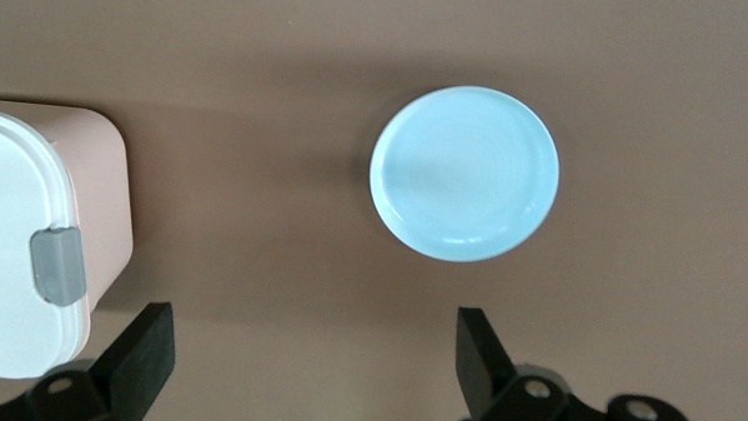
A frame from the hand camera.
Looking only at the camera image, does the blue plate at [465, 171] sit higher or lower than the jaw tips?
higher
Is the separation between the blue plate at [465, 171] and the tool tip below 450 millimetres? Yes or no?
yes
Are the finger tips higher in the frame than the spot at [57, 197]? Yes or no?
no
